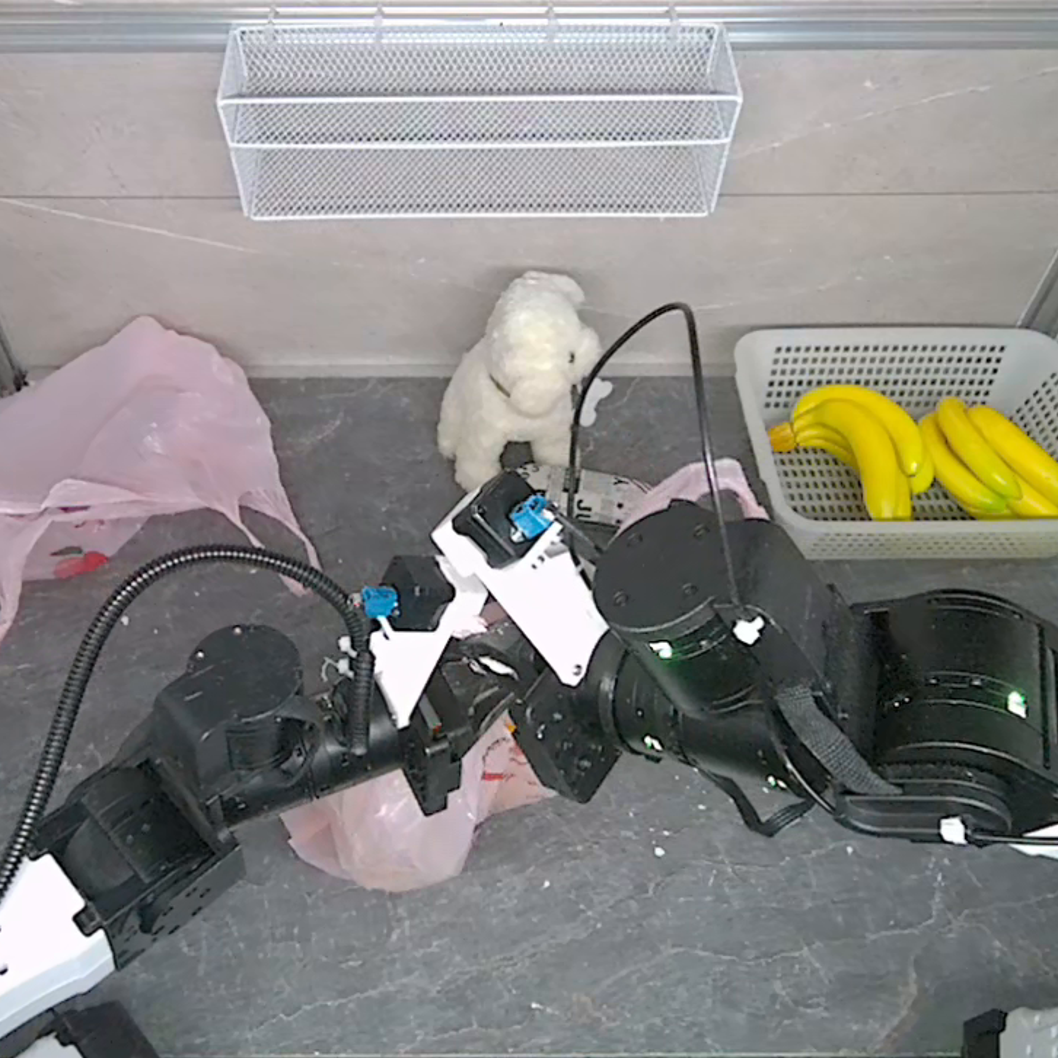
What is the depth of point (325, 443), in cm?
116.9
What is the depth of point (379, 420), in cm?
119.5
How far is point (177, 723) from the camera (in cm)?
49.7
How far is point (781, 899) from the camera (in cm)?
85.6
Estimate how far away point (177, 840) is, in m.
0.524
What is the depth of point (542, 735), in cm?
46.4
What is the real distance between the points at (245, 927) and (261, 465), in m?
0.432
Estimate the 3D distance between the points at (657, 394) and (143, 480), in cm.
57.5
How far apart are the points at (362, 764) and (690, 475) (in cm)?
34.8
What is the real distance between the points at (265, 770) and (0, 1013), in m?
0.154
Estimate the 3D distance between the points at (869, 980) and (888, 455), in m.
0.476
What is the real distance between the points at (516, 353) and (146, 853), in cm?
59.1
